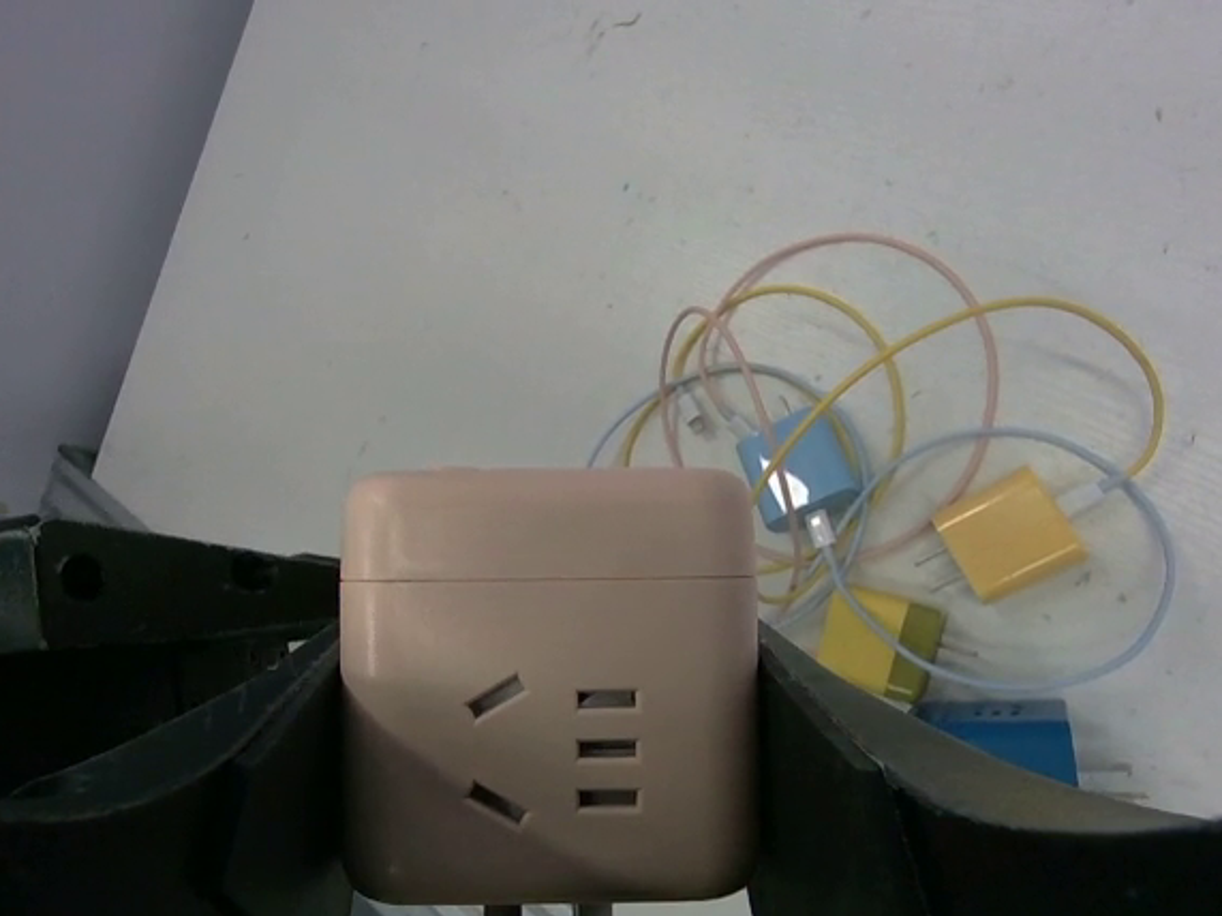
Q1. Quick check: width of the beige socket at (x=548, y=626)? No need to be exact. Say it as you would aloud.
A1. five centimetres

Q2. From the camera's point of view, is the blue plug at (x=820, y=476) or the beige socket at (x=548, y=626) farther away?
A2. the blue plug

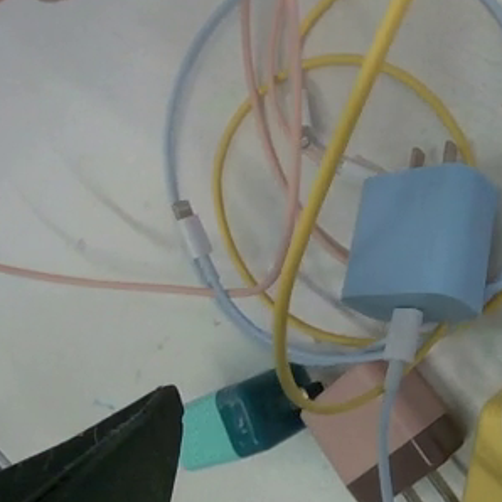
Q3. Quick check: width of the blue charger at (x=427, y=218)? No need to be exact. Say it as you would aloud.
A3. four centimetres

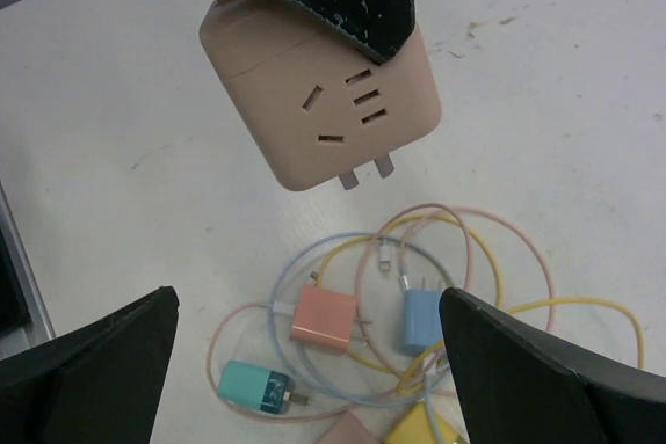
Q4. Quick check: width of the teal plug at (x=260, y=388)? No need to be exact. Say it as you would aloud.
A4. three centimetres

